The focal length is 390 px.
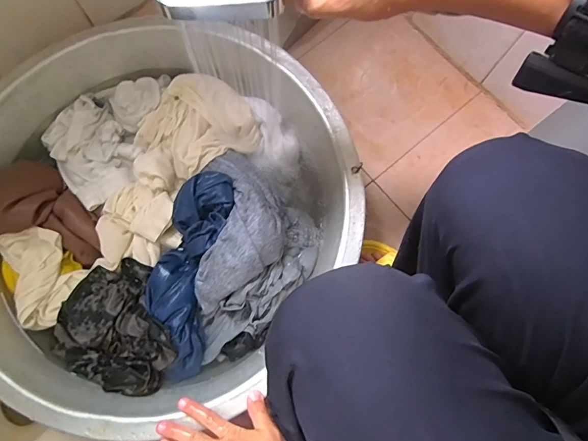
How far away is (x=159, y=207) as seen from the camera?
0.618m

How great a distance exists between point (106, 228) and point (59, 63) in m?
0.294

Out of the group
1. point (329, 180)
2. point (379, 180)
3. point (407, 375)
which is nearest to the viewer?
point (407, 375)

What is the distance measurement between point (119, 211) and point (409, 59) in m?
0.657

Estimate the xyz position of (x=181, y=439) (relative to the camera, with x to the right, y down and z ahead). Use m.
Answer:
(-0.144, 0.282, 0.497)

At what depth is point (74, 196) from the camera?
0.642 metres

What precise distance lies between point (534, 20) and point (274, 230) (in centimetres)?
40.2

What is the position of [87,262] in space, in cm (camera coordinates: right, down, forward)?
(-33.7, 6.9, 63.0)

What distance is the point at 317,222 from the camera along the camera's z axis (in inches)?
25.49

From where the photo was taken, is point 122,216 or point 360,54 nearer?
point 122,216

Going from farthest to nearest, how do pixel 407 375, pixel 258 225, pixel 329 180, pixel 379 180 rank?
pixel 379 180
pixel 329 180
pixel 258 225
pixel 407 375

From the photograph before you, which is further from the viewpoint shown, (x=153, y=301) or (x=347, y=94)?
(x=347, y=94)

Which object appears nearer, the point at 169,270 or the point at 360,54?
the point at 169,270

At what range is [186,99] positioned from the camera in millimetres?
675

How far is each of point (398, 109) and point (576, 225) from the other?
633 millimetres

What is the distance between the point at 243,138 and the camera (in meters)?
0.673

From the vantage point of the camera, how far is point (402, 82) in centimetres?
81.6

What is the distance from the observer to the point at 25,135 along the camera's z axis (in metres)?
0.670

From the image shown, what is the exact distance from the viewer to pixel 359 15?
0.363m

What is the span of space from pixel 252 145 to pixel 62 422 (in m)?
0.492

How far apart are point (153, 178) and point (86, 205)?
0.419 feet

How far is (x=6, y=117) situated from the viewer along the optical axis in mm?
635

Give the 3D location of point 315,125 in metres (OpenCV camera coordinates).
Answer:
(0.034, -0.154, 0.624)
